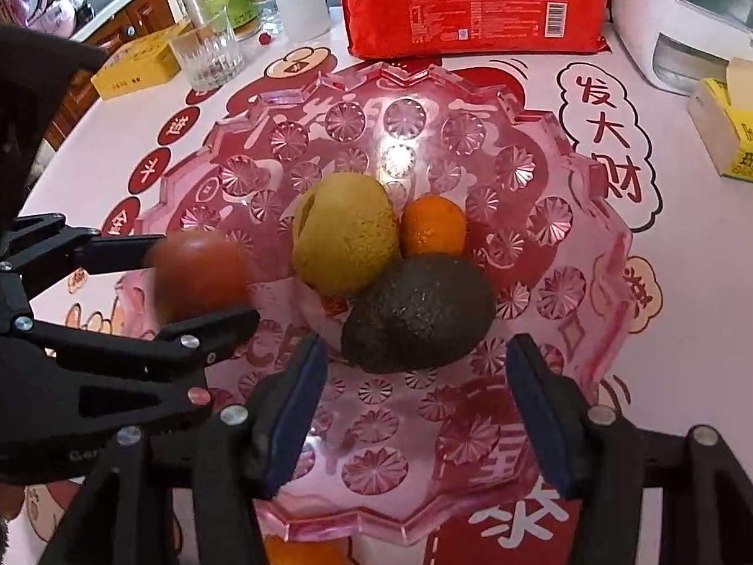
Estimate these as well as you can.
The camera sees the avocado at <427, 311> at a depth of 16.7cm.
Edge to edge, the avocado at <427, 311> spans 7.3cm.
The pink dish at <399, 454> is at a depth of 14.7cm.
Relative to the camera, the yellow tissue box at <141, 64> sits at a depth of 39.3cm.
